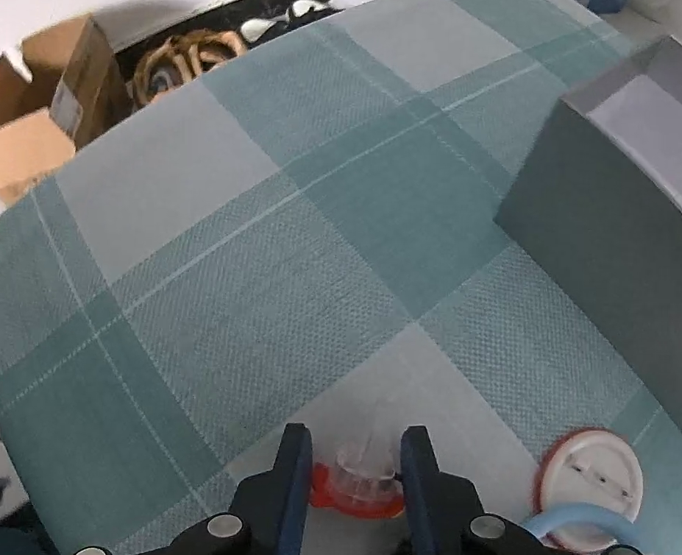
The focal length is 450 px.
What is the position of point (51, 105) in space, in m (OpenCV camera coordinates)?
(-0.379, -0.234, 0.478)

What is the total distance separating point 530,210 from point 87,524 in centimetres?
16.6

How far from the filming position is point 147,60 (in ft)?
2.130

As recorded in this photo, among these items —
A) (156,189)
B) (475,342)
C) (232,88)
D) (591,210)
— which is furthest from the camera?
(232,88)

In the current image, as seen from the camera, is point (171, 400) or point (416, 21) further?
point (416, 21)

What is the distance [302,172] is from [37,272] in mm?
105

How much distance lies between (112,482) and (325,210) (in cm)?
11.1

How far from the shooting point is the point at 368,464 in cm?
11.5

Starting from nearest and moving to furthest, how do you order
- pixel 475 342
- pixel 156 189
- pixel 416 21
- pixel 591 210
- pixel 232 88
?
pixel 591 210, pixel 475 342, pixel 156 189, pixel 232 88, pixel 416 21

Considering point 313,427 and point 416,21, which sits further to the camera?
point 416,21

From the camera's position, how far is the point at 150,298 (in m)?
0.138

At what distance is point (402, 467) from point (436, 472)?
0.057 feet

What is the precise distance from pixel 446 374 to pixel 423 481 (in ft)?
0.148

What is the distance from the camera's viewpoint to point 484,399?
0.127m

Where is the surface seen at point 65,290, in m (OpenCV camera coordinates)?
(-0.096, 0.002, 0.138)

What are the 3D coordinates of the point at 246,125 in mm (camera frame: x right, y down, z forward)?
(-37, -60, 168)

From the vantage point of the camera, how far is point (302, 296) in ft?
0.457

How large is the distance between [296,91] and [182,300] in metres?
0.097

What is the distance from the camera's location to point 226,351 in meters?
0.131

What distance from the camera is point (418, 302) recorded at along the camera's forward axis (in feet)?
0.457

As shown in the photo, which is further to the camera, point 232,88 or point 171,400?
point 232,88

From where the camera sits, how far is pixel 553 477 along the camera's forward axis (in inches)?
4.51

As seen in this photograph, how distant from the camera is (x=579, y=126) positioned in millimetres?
95
